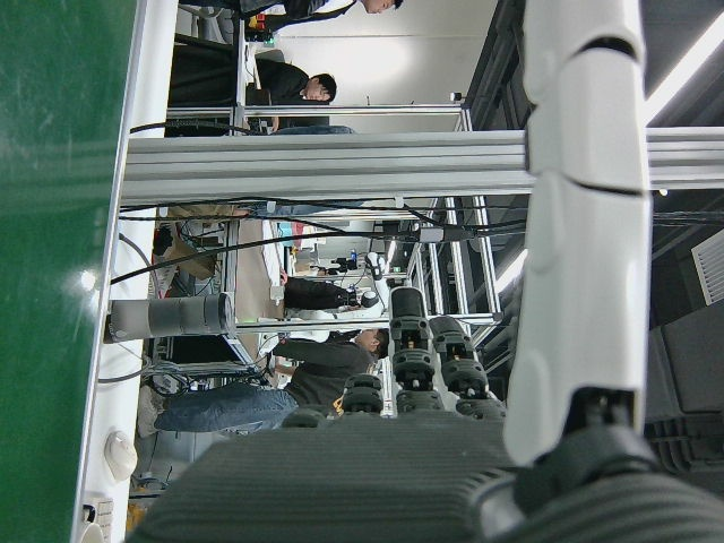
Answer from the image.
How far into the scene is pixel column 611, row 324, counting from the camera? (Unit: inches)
That's 2.7 in.
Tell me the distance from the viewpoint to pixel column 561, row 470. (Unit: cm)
6.8 cm, roughly.
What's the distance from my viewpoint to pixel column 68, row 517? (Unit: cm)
Roughly 25.4 cm.
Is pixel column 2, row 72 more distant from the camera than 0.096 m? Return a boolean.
True
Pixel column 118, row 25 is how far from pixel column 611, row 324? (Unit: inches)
Looks like 14.5 in.
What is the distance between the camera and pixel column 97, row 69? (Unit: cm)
30.0 cm from the camera.
